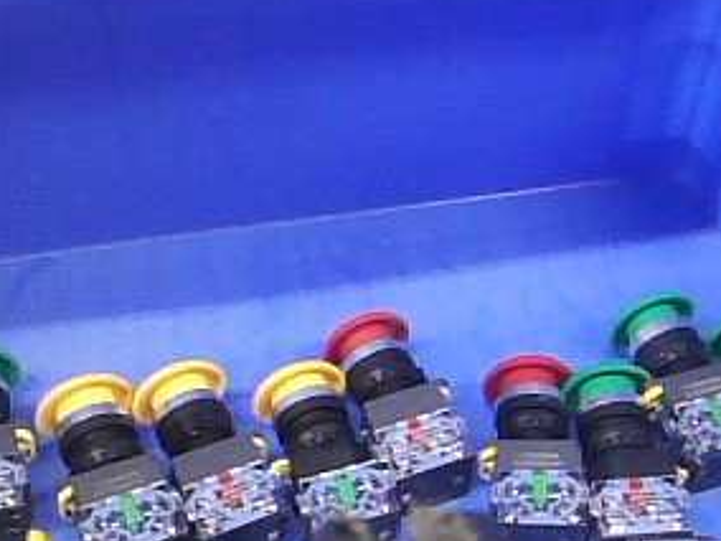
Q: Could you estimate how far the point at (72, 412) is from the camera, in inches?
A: about 18.4 inches
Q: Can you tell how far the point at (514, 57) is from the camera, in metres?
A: about 0.547 metres
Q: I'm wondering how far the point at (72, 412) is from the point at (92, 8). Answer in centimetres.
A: about 15.3 centimetres
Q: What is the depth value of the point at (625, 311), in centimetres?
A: about 51.3 centimetres
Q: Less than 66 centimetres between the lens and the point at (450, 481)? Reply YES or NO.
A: YES
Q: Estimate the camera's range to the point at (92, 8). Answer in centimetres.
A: about 48.3 centimetres
